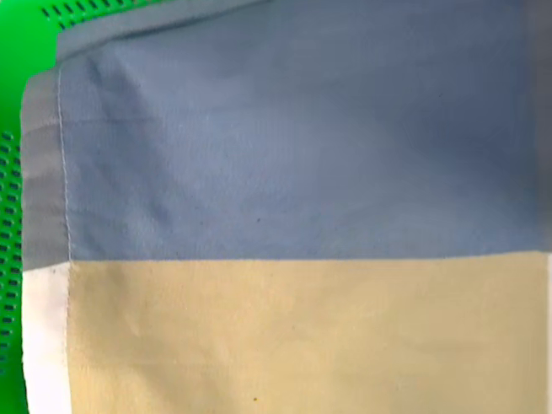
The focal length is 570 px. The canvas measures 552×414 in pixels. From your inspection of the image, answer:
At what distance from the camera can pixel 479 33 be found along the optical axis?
0.714ft

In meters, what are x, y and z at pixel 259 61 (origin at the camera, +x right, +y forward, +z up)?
(-0.008, 0.236, 0.052)

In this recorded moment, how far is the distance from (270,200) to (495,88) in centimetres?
7.5

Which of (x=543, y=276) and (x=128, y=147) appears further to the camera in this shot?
(x=128, y=147)

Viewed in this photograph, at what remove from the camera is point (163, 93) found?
24.4 cm

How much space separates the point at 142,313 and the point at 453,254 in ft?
0.383

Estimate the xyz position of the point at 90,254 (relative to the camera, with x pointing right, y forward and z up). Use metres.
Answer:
(-0.080, 0.242, -0.019)

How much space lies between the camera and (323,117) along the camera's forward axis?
228 millimetres

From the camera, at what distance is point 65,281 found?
241 mm

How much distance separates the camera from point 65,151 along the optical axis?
24.8 centimetres

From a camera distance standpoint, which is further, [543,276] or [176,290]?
[176,290]

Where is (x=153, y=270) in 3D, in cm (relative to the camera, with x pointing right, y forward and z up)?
(-5.1, 24.2, -2.5)

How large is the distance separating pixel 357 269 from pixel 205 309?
0.060 metres

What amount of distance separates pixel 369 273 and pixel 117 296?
101mm

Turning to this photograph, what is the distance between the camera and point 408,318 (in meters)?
0.215

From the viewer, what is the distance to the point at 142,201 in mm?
243

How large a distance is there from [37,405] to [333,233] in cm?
14.7

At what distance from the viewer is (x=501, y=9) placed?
0.712 ft

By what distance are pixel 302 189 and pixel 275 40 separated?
0.054 meters

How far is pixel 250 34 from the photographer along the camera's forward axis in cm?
23.8

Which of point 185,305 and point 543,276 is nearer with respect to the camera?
point 543,276
